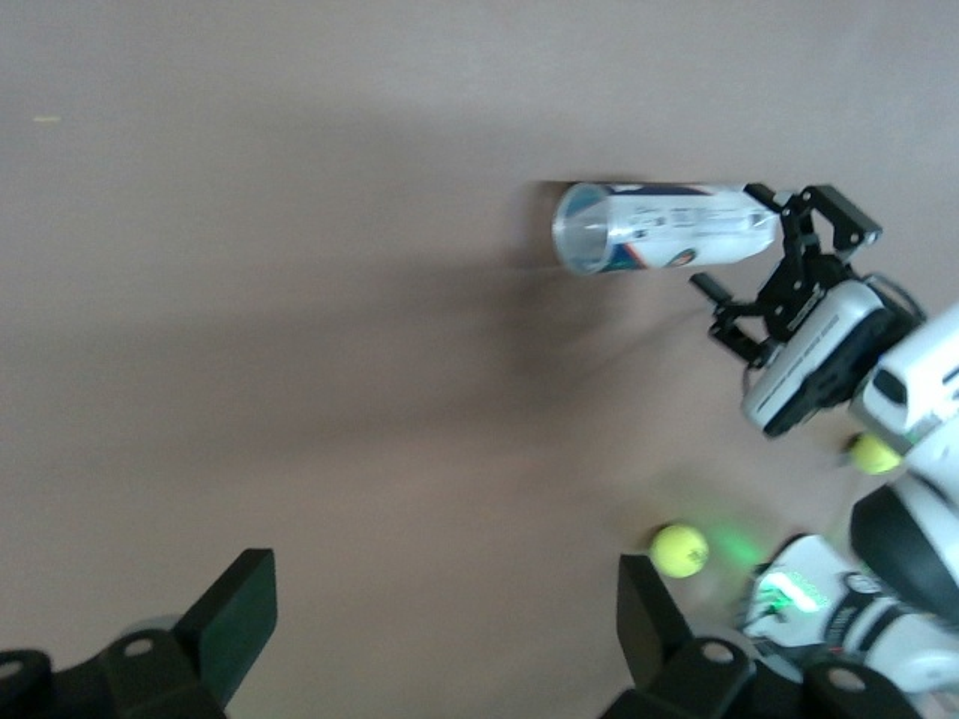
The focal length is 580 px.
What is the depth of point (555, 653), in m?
0.790
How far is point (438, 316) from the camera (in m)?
0.495
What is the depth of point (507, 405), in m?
0.571
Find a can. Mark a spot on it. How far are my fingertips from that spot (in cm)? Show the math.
Where the fingertips would meet: pixel (447, 585), depth ≈ 16.4 cm
Can: pixel (610, 228), depth ≈ 45.6 cm
Forward = object depth - fingertip depth = 45.6 - 16.4 = 29.2 cm
Right of the fingertips ≈ 11.0 cm
Down from the fingertips ≈ -17.0 cm
Distance = √(forward² + right² + down²) = √(29.2² + 11.0² + (-17.0)²) = 35.5 cm
